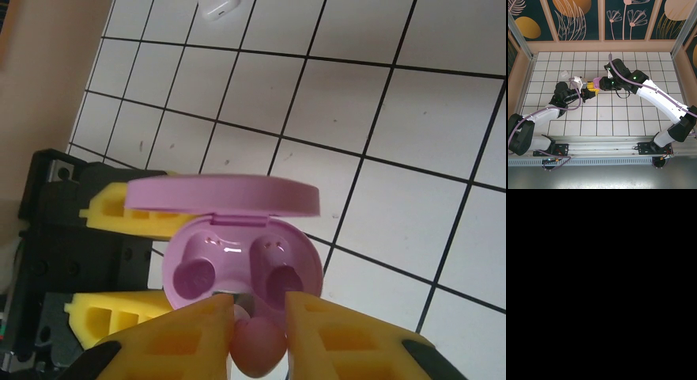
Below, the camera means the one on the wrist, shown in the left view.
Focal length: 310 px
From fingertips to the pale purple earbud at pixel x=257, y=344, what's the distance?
It measures 1.5 centimetres.
